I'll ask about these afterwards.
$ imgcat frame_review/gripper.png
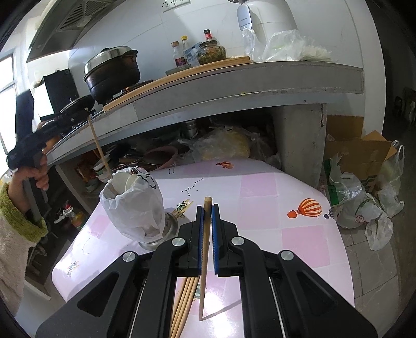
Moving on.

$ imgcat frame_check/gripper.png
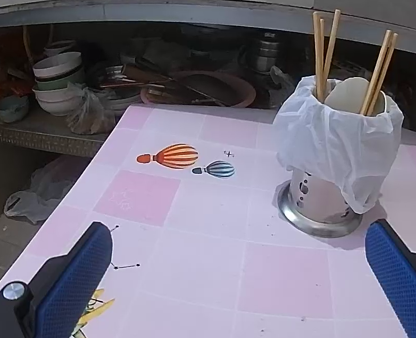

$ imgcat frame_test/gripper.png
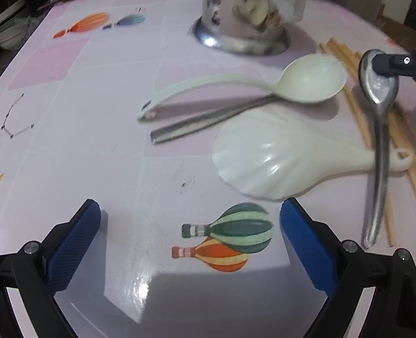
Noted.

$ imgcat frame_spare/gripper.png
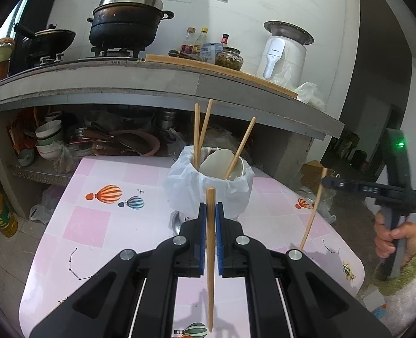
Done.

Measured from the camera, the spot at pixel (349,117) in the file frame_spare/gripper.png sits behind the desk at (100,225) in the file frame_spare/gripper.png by 111.3 in.
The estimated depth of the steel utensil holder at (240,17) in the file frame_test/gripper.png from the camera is 7.1 in.
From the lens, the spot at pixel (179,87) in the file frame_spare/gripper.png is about 14.0 in away.
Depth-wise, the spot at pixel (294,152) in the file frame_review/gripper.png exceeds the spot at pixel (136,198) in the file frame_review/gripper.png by 6.1 in.
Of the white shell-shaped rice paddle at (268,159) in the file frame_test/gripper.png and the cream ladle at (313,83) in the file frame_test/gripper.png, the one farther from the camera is the cream ladle.
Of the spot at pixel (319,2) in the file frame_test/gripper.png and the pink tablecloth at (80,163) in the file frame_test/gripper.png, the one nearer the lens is the pink tablecloth at (80,163) in the file frame_test/gripper.png.
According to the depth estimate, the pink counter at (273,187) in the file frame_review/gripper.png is 15.4 in from the camera.
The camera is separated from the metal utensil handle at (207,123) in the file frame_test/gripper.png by 6.1 in.
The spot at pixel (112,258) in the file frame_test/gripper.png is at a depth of 4.2 in.
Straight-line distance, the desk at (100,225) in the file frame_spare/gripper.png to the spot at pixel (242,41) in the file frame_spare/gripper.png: 41.1 in.
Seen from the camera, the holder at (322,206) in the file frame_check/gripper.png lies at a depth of 14.3 in.
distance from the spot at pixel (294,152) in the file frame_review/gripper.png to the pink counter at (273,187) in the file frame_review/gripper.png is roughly 5.1 in
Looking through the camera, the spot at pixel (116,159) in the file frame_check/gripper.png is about 19.3 in away.
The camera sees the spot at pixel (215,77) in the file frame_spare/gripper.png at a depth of 14.1 in.
